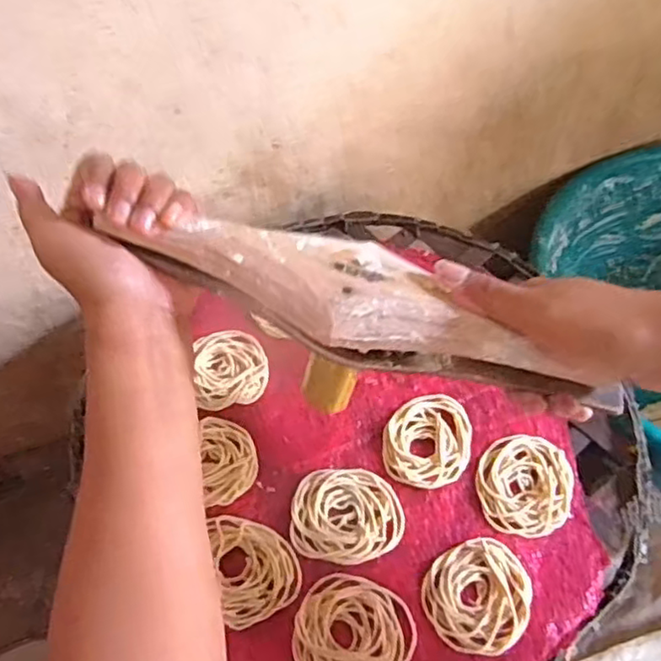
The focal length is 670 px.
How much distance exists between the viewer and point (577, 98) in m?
0.713

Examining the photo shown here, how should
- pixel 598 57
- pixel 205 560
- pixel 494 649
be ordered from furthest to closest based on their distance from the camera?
1. pixel 598 57
2. pixel 494 649
3. pixel 205 560

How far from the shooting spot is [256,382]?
51.4 centimetres

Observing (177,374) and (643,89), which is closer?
(177,374)

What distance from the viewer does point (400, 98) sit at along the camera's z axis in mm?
592

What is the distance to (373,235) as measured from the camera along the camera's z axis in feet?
1.986

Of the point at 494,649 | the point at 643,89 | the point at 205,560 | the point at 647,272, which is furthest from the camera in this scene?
the point at 647,272

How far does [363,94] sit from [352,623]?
41.3 cm

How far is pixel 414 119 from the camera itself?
0.617 metres

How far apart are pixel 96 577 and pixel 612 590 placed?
324 millimetres

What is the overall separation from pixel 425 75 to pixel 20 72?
0.327m

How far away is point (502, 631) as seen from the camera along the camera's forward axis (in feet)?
1.362

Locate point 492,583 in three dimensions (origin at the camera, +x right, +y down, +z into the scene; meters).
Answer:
(0.107, 0.166, 0.431)

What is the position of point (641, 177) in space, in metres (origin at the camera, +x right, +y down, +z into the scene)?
(0.394, -0.193, 0.857)

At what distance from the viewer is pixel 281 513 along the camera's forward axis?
1.525ft

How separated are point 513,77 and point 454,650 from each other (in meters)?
0.508

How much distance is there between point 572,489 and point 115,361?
32.3 cm

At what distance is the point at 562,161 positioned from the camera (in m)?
0.793

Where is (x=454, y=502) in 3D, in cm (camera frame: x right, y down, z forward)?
(8.8, 12.2, 46.7)

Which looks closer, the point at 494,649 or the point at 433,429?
the point at 494,649

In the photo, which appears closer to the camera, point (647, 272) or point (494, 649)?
point (494, 649)

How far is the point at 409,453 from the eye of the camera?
48.3 centimetres

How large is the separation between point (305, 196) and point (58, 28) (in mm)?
260
